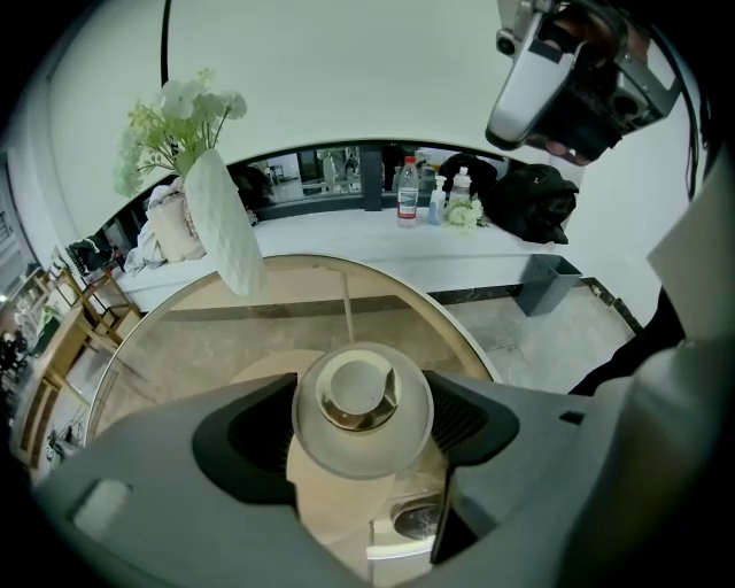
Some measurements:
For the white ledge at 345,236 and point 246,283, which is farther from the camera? The farther one is the white ledge at 345,236.
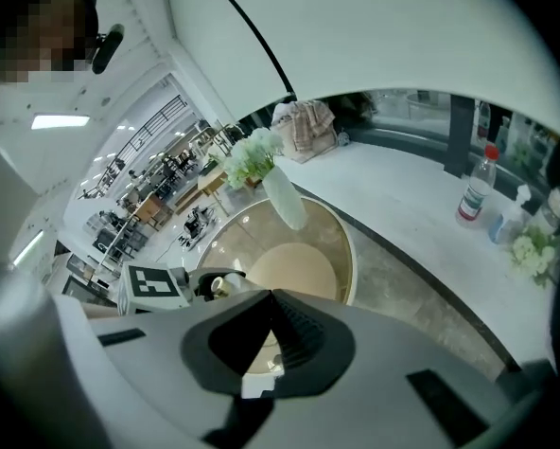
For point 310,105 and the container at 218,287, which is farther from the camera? The farther one is point 310,105.
